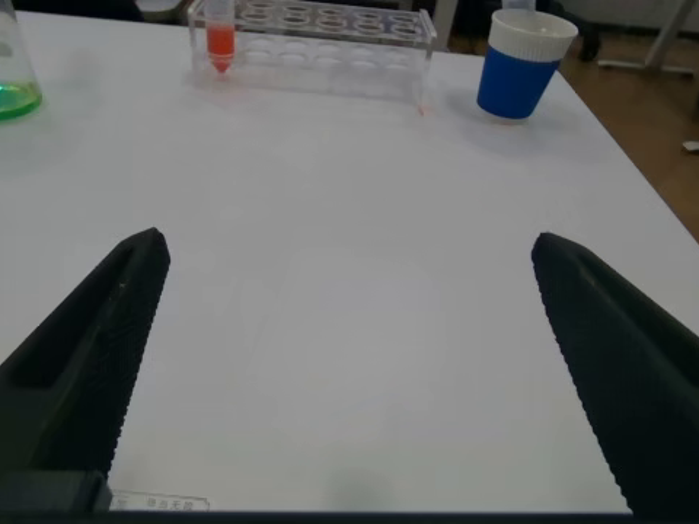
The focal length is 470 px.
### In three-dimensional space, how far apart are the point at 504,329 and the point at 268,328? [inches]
About 5.7 inches.

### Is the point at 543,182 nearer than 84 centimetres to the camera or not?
yes

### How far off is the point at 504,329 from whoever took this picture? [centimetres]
About 30.0 centimetres.

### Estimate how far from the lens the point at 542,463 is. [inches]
That's 9.4 inches.

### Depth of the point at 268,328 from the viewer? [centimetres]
The point at 268,328 sits about 27.5 centimetres away.

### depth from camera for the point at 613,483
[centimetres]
Around 23.8 centimetres.

